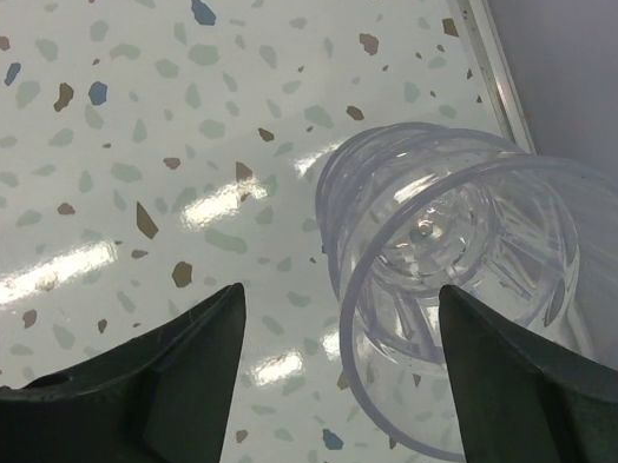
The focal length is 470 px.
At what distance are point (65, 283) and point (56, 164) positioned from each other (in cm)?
8.2

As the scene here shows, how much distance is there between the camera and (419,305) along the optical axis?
1.145 ft

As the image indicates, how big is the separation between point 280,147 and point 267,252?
7.6cm

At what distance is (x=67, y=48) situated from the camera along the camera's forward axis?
321 mm

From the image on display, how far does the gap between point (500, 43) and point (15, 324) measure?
0.427 meters

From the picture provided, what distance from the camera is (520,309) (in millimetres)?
359

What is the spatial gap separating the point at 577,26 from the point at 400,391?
0.293m

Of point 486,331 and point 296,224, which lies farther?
point 296,224

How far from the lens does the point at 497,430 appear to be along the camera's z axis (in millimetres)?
90

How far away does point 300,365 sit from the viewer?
1.158 ft

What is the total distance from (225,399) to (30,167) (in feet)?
0.898

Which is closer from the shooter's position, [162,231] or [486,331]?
[486,331]

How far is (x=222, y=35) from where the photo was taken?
326mm

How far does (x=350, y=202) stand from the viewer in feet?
1.120

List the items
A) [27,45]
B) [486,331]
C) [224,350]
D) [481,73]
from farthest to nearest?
[481,73] → [27,45] → [224,350] → [486,331]

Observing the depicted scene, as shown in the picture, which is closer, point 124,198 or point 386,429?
point 124,198

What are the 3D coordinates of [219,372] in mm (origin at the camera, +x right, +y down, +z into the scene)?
(-23, 37, 121)

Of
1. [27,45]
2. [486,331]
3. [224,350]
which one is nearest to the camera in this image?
[486,331]

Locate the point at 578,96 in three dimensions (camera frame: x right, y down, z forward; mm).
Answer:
(195, -98, 321)

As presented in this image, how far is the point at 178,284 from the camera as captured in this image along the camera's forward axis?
341mm

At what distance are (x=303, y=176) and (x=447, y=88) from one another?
0.125 metres

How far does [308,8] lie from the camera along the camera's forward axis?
12.91 inches

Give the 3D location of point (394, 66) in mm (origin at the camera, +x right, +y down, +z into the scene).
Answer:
(62, -120, 336)
